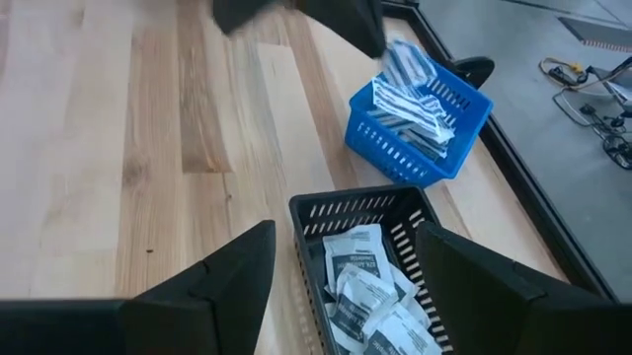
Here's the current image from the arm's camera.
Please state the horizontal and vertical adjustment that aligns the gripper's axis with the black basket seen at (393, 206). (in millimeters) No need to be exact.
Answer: 53 millimetres to the right, 59 millimetres down
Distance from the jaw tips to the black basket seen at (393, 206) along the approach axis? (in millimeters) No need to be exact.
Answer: 144 millimetres
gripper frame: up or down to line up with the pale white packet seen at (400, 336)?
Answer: down
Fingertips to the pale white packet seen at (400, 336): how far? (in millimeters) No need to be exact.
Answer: 150 millimetres
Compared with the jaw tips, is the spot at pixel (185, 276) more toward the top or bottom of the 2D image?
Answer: bottom
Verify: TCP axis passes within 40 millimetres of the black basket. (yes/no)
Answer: no
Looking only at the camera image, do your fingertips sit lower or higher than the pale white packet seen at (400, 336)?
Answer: higher
